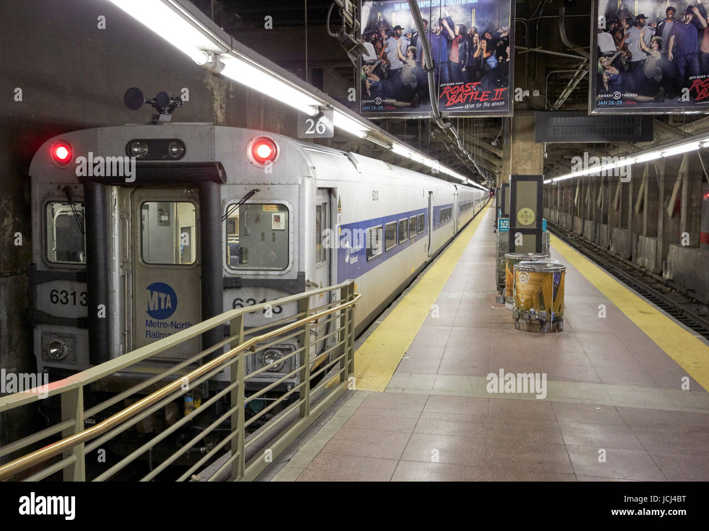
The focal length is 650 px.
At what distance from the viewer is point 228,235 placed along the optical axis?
20.3ft

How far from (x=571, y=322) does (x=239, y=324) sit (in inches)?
281

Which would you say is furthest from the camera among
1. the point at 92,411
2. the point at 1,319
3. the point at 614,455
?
the point at 1,319

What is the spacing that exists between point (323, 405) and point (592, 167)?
52.4 ft

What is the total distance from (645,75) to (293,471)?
7.99 meters

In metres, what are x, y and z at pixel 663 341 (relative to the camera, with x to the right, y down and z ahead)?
(4.12, 1.01, 8.72)

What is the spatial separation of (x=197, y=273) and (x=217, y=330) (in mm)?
634

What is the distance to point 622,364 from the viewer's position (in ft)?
25.0

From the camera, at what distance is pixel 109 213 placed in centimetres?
609

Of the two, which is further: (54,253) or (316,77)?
(316,77)

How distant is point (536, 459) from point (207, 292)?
10.4ft

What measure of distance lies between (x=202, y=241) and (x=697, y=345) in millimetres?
6395

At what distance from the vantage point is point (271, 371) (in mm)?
5959

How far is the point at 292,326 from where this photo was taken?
5.01 meters

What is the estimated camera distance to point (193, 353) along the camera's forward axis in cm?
627

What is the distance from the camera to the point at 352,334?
6805mm

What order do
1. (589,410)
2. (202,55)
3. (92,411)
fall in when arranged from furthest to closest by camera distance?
(589,410) > (202,55) > (92,411)

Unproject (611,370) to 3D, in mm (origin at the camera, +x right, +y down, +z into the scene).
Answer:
(2897, 1186, 7364)

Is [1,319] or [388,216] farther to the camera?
[388,216]

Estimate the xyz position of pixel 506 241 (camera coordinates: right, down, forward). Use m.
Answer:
(3.07, -0.48, 13.24)

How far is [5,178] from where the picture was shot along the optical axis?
7274 millimetres

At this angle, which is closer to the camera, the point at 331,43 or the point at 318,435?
the point at 318,435

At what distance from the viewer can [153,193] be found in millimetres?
6213
